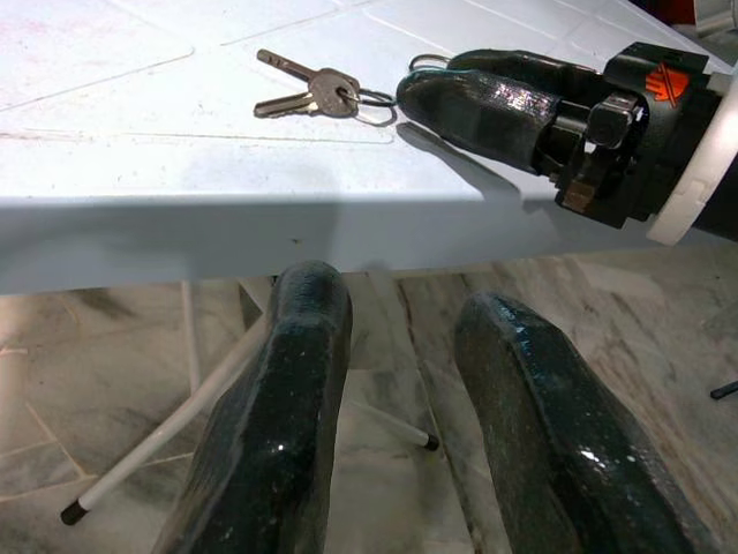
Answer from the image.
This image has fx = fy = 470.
Q1. Camera-to-point at (273, 83) range, in millimeters?
A1. 198

Q2. Camera-to-point at (279, 225) range, in millimeters?
A2. 161

Q3. Camera-to-point at (288, 251) range, in millimeters?
A3. 169

Q4. Camera-to-point at (722, 210) range, in millimeters?
A4. 145

Q5. Camera-to-point at (264, 31) range, in millimeters?
A5. 232

Q6. Camera-to-point at (324, 373) range, in millimeters?
A6. 64

Q7. Straight-line distance, the point at (722, 210) to the point at (324, 373), in millimeters?
A7. 146

